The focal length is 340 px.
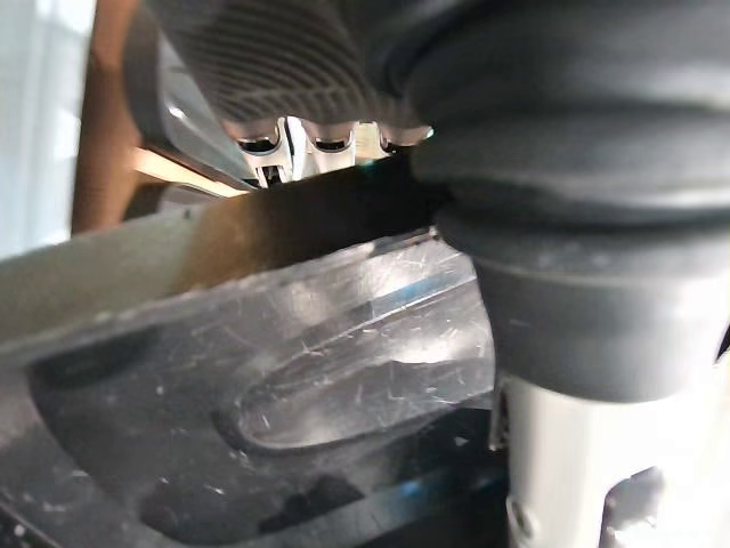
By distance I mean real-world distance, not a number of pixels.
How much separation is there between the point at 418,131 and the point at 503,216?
0.050 metres

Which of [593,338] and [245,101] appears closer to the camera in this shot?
[593,338]

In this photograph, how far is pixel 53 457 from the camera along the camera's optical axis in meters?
0.126

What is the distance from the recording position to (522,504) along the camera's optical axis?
70 millimetres

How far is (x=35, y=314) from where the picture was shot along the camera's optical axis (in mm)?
82

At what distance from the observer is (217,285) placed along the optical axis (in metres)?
0.083

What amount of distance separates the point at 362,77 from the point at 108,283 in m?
0.077

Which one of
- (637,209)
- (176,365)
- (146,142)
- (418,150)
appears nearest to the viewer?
(637,209)

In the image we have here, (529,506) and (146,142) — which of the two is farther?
(146,142)

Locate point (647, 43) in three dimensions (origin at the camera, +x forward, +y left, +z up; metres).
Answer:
(0.037, -0.030, 0.026)

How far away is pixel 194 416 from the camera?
0.145 m

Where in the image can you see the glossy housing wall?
[285, 377]

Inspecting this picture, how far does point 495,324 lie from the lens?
6.2 centimetres

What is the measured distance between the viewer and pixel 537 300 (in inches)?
2.04

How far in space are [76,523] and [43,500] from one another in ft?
0.069

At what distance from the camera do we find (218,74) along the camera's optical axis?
0.070 metres

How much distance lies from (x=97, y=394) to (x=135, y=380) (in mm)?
13

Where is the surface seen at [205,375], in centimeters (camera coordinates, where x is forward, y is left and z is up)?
(13.5, 6.6, -3.6)
